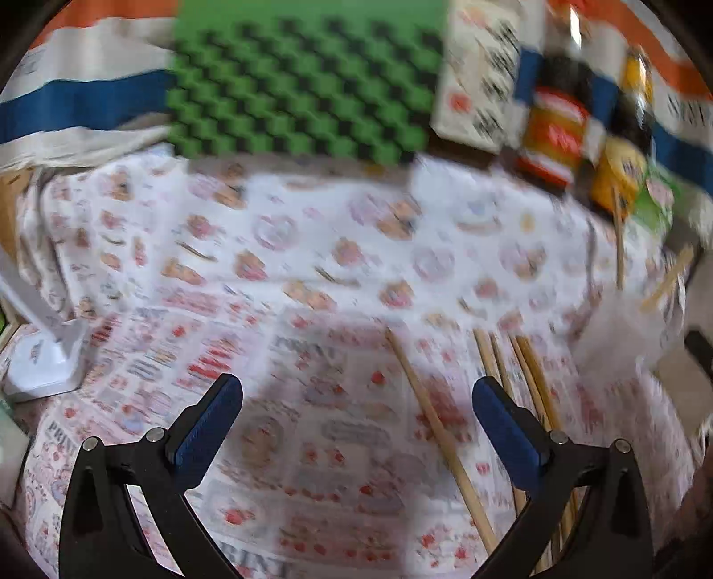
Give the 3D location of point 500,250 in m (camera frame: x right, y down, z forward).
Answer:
(0.125, -0.040, 0.209)

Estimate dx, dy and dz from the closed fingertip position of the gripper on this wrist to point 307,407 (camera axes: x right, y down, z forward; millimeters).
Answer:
(-32, 41, 45)

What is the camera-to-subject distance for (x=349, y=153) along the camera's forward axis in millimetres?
151

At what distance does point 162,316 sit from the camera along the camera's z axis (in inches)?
8.60

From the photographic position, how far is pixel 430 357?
22.8 centimetres

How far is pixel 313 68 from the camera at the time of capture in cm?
11.4

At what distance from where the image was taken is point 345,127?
14.0cm

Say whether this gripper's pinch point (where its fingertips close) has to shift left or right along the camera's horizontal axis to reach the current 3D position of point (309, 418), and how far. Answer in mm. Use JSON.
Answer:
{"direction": "left", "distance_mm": 30}

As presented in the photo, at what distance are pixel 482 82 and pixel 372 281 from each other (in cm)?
19.8

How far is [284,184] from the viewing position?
0.18 metres

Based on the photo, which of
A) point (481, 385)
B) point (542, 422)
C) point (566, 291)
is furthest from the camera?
point (566, 291)

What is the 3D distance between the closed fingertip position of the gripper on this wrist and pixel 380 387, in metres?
0.08

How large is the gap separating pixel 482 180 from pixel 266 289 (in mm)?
208

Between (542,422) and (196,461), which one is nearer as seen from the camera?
(196,461)

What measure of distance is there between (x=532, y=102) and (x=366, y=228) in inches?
8.33

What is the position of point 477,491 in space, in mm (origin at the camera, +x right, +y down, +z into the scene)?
(80, 127, 132)

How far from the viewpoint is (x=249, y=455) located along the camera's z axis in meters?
0.14

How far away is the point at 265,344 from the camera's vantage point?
21.5 cm

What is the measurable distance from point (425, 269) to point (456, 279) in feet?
0.10

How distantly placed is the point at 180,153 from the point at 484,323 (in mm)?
312

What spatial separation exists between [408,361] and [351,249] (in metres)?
0.10

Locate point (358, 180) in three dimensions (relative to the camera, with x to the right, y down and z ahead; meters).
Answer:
(0.002, -0.082, 0.181)

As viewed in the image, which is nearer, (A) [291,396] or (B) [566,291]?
(A) [291,396]

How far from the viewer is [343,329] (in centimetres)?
24.2

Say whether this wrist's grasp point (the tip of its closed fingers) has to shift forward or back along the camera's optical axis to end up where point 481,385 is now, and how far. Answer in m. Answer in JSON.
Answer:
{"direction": "back", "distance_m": 0.034}

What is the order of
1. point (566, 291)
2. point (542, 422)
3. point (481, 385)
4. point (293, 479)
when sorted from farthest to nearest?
1. point (566, 291)
2. point (542, 422)
3. point (293, 479)
4. point (481, 385)

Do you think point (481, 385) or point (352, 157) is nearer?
point (481, 385)
